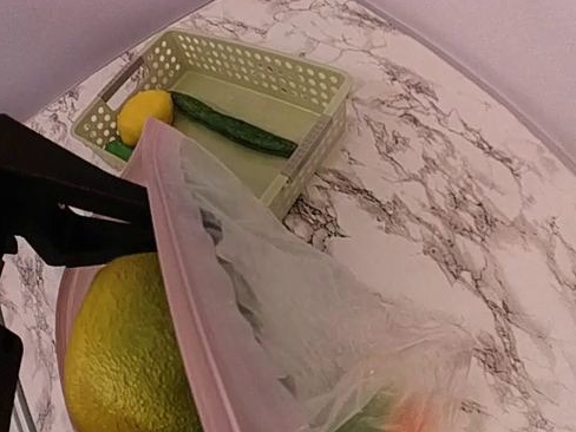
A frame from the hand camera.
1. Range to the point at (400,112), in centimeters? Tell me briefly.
In camera coordinates, the point at (400,112) has a depth of 48.9 cm.
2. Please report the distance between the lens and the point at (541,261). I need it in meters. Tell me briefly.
The point at (541,261) appears at a camera distance of 0.377 m.
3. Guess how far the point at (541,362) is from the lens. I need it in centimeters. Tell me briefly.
Relative to the camera, the point at (541,362) sits at a depth of 33.2 cm.
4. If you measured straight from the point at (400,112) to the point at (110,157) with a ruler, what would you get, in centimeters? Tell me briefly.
The point at (400,112) and the point at (110,157) sit about 35.7 cm from each other.
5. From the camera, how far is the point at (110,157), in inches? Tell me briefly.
The point at (110,157) appears at a camera distance of 17.4 in.
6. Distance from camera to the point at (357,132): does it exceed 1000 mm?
no
